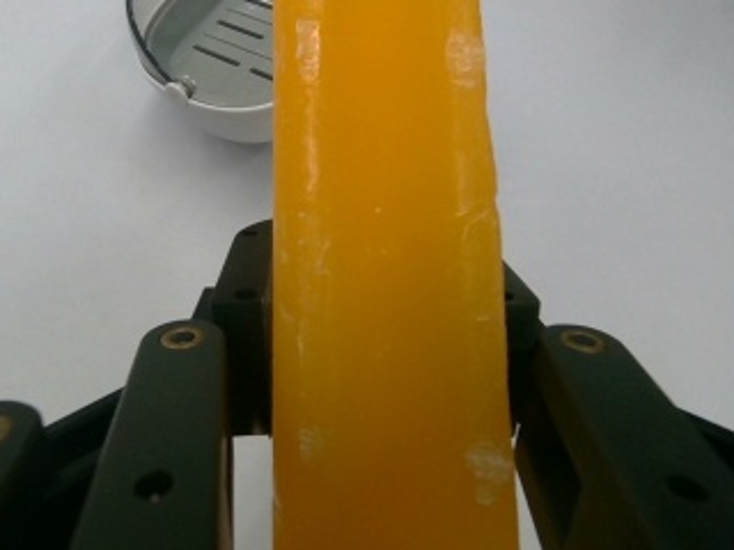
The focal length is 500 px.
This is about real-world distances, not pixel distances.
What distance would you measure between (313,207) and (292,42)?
0.028 meters

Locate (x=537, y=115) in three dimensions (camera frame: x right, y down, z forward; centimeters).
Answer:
(8.3, -7.8, 25.1)

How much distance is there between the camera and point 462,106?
8.0cm

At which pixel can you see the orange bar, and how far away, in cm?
(386, 264), 7.4 cm

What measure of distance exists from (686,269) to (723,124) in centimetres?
8.4

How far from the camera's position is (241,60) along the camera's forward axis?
197 mm

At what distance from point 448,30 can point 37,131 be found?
21.0 cm

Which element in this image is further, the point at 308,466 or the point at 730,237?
the point at 730,237

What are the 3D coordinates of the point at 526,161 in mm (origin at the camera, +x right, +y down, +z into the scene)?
(75, -54, 243)

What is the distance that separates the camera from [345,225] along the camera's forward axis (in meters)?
0.074

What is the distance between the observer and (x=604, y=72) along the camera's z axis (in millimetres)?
264

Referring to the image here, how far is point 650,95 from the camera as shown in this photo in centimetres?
26.5

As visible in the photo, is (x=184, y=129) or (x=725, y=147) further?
(x=725, y=147)

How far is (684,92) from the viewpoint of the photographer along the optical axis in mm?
269

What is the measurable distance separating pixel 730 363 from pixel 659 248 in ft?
0.189

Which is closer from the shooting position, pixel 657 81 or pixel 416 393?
pixel 416 393

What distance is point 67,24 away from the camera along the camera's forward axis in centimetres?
22.9

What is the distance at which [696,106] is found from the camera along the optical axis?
0.877 feet

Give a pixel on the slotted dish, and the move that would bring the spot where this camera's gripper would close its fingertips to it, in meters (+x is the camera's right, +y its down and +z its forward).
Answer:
[205,63], offset (-0.061, -0.083, 0.091)
